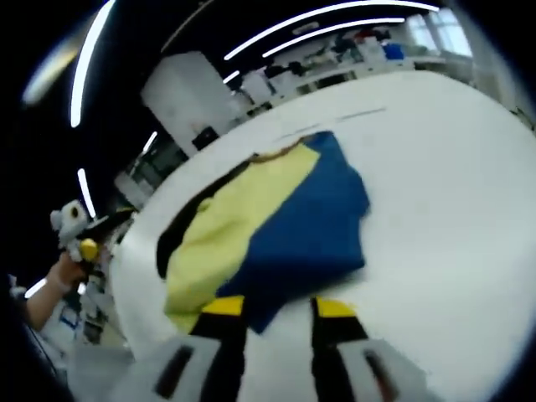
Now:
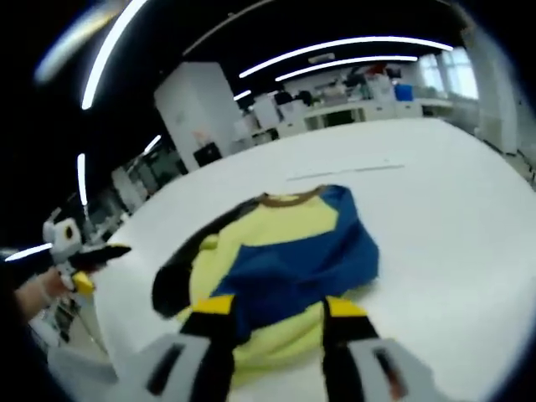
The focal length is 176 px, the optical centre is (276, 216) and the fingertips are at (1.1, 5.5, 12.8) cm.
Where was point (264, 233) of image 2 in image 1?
[252, 187]
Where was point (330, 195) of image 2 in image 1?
[313, 141]
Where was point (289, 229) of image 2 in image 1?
[274, 176]
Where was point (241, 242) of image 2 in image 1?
[231, 199]
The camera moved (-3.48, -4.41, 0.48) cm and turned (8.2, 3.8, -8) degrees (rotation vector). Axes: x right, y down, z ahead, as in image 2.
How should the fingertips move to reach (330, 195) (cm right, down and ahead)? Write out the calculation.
Same point in image 1: (313, 141)
Lens distortion: too large to triangulate
Depth: about 30.1 cm
Right of the camera: about 9.6 cm
Down from the camera: about -3.7 cm
Offset = (right, down, depth) - fingertips = (9.6, -3.7, 30.1) - (1.1, 5.5, 12.8) = (8.5, -9.2, 17.3) cm
Between the fingers? no
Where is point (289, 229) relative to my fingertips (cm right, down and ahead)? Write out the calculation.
Same point in image 1: (274, 176)
Lens distortion: small
With the camera's turn undone = (274, 176) rotated by (-8.2, -3.8, 8) degrees = (266, 201)
Disparity in y = 201 - 229 = -28 px
Pixels from centre = 201 - 216 = -15 px
Depth = (focal length * move down - pixels from centre * move ahead) / disparity = (176 * (-4.41) - (-15) * 0.48) / (-28) = (-776.16 - (-7.2)) / (-28) = -768.96 / (-28) = 27.5 cm
Right of the camera = (x - centre x) * depth / focal length = (289 - 276) * 27.5 / 176 = 2.0 cm
Down from the camera = (y - centre y) * depth / focal length = (229 - 216) * 27.5 / 176 = 2.0 cm
Offset = (right, down, depth) - fingertips = (2.0, 2.0, 27.5) - (1.1, 5.5, 12.8) = (0.9, -3.5, 14.7) cm
Between the fingers? no
